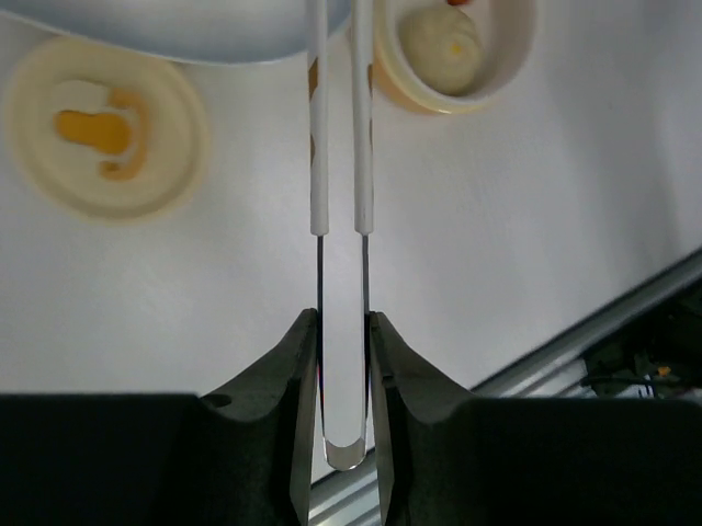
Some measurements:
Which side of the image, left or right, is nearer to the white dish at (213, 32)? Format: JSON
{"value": "left"}
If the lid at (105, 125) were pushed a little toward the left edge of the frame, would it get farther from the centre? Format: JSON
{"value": "yes"}
